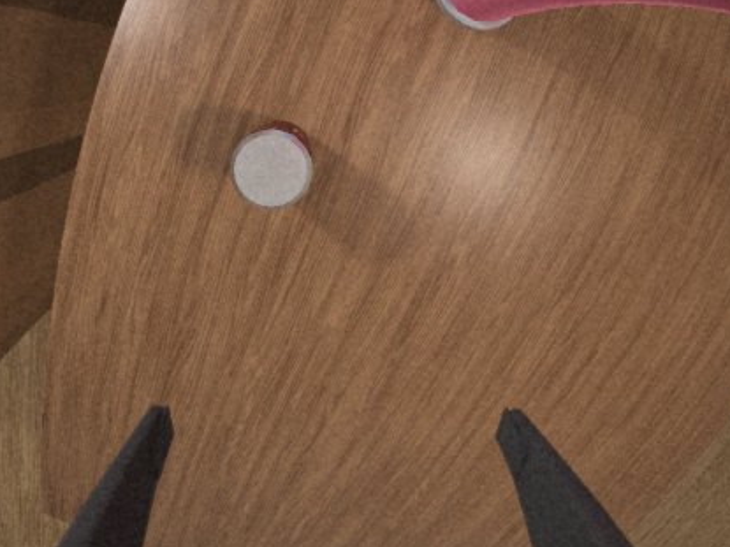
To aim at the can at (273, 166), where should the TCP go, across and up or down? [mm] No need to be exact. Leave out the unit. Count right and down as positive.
[-35, -8]
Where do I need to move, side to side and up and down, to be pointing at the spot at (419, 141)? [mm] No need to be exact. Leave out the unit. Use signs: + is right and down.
[109, -14]
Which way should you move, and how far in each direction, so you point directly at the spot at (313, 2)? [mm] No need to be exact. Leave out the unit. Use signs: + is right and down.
[-2, -156]
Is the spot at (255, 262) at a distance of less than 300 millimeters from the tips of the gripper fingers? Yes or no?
no
